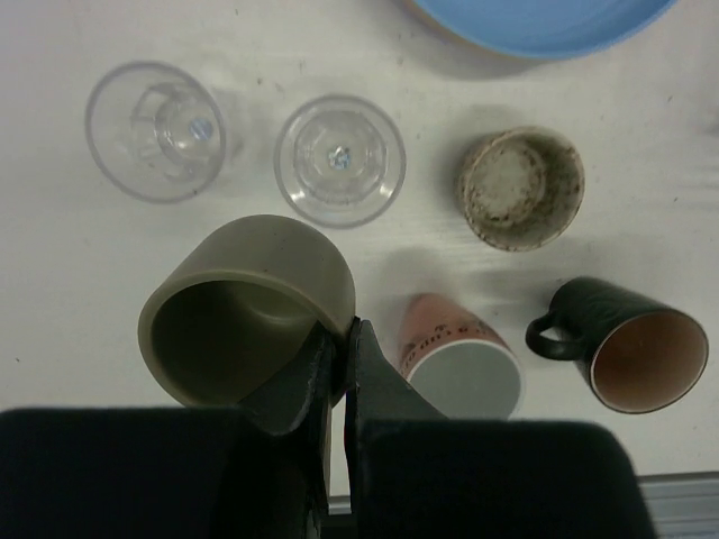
- estimated depth of the spot at pixel [175, 383]: 141 millimeters
- the spot at pixel [384, 162] z distance from camera: 279 millimeters
- the spot at pixel [308, 88] → the spot at pixel [175, 383] length: 192 millimeters
- camera distance difference the spot at pixel [308, 88] vs the spot at pixel [146, 328]: 131 millimeters
- depth to the spot at pixel [643, 442]: 367 millimeters
- depth order the spot at pixel [637, 421] vs the spot at pixel [387, 372] - farther: The spot at pixel [637, 421]
- 3D dist the spot at pixel [637, 421] to the spot at pixel [384, 162]: 299 millimeters
- distance between the spot at pixel [643, 442] and the spot at pixel [387, 372]: 374 millimeters
